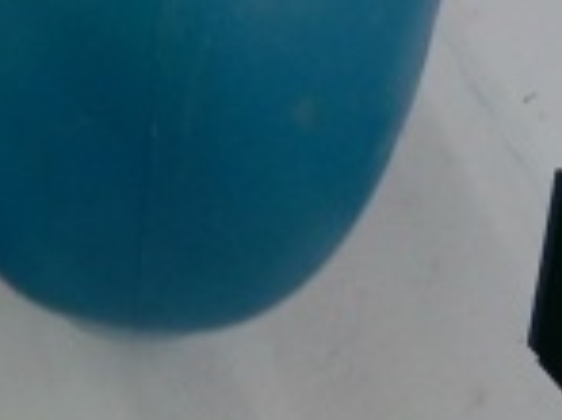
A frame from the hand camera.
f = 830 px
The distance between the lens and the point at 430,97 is 0.247 meters.
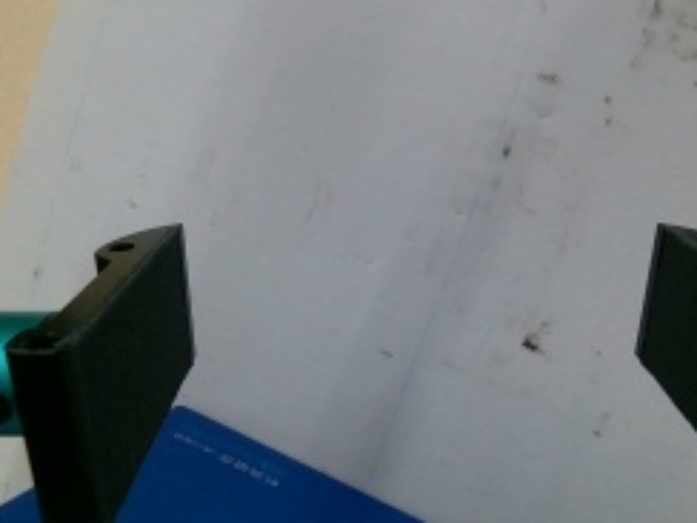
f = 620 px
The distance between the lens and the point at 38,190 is 0.286 meters.
